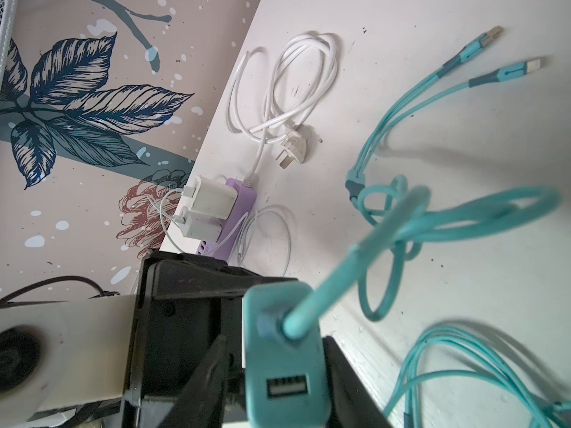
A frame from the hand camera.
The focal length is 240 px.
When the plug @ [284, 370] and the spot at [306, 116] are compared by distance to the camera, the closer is the plug @ [284, 370].
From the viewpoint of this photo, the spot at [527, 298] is 16 cm away.
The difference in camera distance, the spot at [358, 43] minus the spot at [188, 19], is -18 cm.
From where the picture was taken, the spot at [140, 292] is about 15 cm away.
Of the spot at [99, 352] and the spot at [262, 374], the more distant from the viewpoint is the spot at [99, 352].
